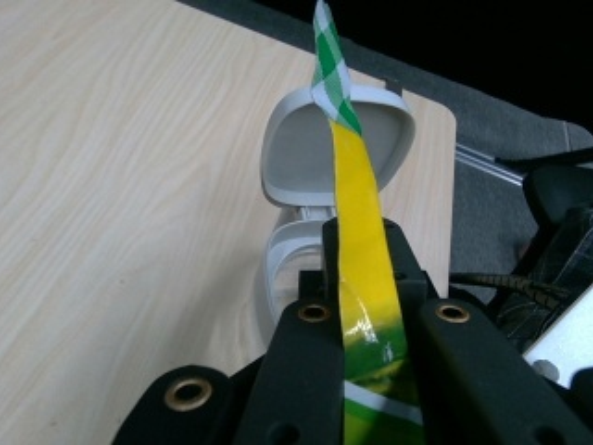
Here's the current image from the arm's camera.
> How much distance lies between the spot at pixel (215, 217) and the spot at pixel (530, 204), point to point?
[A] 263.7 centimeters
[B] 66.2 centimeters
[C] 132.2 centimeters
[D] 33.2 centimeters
[D]
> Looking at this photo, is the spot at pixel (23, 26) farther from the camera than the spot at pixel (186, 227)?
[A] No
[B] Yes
[B]
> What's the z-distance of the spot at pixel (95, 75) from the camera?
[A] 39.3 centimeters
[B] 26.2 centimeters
[A]
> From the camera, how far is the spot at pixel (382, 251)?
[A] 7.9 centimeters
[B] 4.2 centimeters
[A]
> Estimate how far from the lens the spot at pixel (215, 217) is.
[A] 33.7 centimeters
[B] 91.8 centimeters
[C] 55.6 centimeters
[A]
